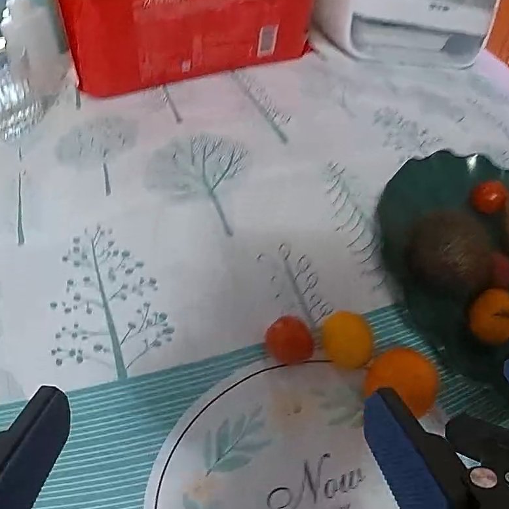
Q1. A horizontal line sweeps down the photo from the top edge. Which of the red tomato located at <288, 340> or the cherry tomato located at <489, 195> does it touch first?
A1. The cherry tomato

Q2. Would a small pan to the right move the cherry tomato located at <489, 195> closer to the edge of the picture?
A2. No

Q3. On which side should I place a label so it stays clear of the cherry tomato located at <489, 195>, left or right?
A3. Left

